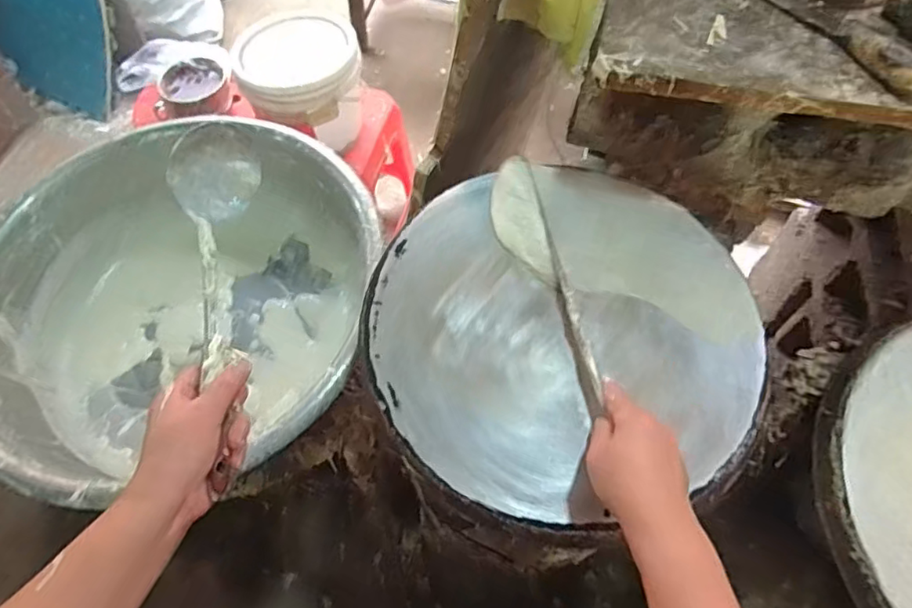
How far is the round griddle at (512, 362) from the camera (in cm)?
58.9
